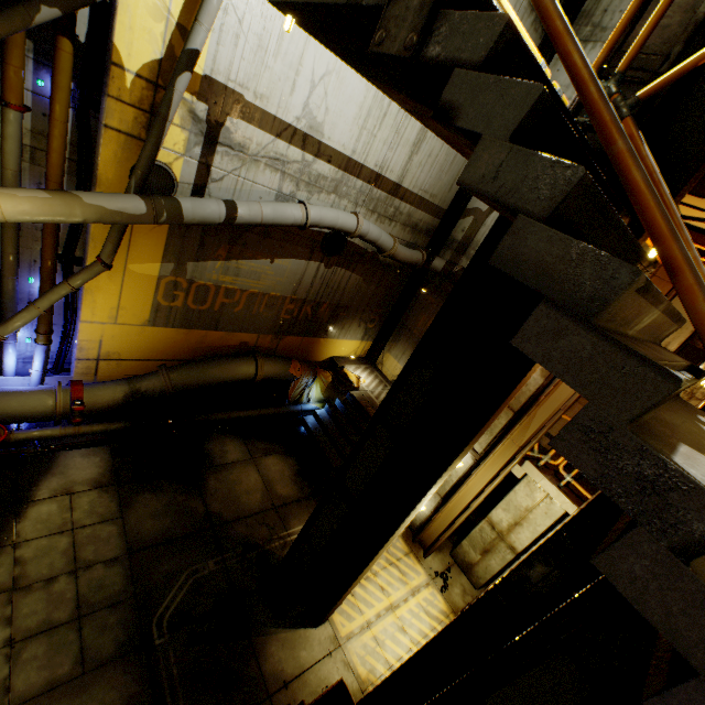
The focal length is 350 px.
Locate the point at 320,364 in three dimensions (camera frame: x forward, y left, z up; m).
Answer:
(13.22, 1.22, -0.43)

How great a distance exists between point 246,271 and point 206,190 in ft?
7.18

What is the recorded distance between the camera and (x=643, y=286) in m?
1.37

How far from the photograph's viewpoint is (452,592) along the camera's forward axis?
8.62m

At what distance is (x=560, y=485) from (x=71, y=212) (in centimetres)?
1057

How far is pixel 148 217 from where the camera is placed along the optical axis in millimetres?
6172

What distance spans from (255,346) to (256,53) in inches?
278

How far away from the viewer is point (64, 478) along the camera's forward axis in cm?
688

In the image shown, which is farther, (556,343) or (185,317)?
(185,317)

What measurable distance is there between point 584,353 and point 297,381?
1013 centimetres

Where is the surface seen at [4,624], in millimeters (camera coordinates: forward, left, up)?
(4996, 4926, -3849)

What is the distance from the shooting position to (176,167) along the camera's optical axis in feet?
23.0

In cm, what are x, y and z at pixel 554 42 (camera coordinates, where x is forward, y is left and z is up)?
(161, -92, 142)

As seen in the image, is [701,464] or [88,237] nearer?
[701,464]

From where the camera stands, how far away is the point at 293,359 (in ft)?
36.3

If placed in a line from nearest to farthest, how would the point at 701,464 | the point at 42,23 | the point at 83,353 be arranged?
the point at 701,464, the point at 42,23, the point at 83,353

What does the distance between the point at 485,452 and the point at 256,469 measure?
5.65 m

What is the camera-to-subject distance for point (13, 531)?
588 cm

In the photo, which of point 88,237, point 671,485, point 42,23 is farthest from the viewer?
point 88,237

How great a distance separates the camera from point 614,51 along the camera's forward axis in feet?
10.4

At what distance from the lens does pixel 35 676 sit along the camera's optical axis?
4.73 meters

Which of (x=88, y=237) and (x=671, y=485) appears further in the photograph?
(x=88, y=237)

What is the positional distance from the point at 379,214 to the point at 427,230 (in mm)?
2348
